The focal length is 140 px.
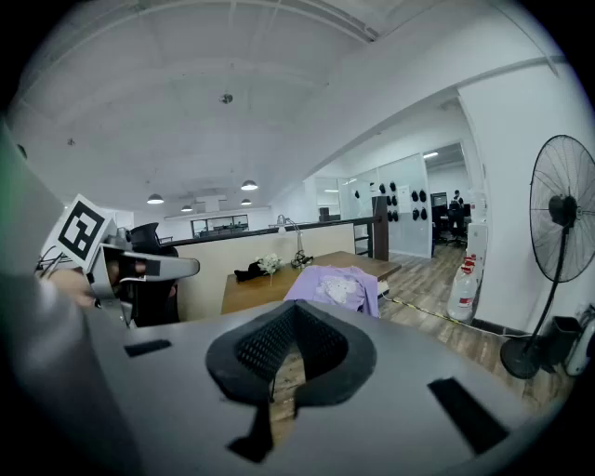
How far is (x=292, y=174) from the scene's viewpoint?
3718 millimetres

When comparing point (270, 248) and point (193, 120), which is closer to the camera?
point (270, 248)

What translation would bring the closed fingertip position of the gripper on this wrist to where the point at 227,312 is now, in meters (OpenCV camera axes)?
(-0.275, 0.276, 0.386)

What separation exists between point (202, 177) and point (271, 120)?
330.8 centimetres

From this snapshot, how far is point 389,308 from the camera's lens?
1336 millimetres

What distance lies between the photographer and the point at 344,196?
4.439 metres

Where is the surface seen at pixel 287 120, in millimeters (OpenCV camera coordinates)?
(-211, -2685, 2847)

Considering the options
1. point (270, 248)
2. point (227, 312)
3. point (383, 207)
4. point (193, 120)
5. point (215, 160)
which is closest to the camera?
point (227, 312)

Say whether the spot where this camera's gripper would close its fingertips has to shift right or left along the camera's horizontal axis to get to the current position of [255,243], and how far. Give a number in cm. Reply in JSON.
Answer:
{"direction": "left", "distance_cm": 29.8}

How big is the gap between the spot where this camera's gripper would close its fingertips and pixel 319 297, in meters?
0.527

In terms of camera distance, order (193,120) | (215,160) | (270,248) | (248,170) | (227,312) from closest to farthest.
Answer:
(227,312) < (270,248) < (193,120) < (215,160) < (248,170)

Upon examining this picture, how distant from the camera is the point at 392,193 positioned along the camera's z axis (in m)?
3.142

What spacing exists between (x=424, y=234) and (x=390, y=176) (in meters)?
1.699

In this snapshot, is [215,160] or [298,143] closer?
[298,143]

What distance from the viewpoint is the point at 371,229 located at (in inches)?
63.06

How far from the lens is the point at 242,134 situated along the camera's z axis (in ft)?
9.902

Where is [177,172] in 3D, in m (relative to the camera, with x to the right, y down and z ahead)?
(-4.000, -2.001, 3.650)

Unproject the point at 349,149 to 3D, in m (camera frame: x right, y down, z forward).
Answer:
(0.867, -1.370, 2.044)

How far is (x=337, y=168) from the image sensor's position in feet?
13.987

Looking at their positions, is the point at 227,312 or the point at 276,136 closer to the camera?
the point at 227,312

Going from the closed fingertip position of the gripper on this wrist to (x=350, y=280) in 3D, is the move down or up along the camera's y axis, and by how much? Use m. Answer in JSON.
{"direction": "down", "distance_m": 0.185}

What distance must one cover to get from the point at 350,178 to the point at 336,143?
2643 millimetres

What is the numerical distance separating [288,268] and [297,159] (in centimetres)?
312.2

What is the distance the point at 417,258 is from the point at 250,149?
16.964 ft

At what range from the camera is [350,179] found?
442.9 centimetres

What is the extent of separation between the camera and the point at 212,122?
92.60 inches

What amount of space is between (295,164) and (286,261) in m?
3.123
